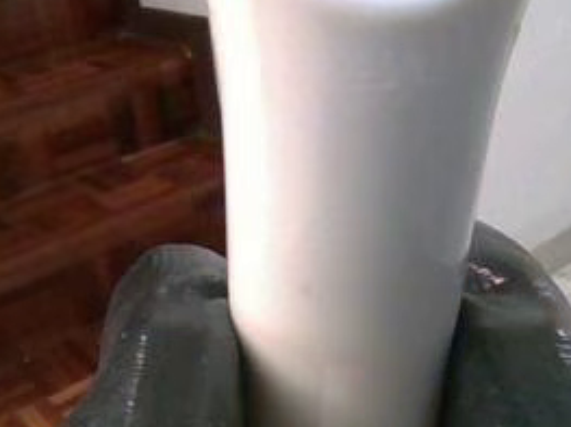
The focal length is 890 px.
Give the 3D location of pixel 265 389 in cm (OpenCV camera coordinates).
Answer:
(-0.2, 1.5, 7.7)

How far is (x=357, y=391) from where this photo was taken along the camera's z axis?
0.074 m

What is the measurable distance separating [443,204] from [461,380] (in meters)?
0.019

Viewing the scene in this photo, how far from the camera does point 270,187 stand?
0.069m

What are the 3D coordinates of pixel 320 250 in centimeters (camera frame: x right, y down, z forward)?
(0.3, 0.3, 6.9)

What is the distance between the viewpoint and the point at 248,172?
69 millimetres

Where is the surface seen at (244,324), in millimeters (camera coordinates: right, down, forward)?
(-4, 10, 78)

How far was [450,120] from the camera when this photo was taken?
0.219ft

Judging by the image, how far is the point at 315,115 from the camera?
64mm

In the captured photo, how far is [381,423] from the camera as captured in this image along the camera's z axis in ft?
0.252

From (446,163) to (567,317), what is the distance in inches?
1.12

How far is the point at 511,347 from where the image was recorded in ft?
0.259

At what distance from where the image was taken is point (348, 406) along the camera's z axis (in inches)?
2.95

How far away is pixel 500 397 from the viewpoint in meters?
0.074
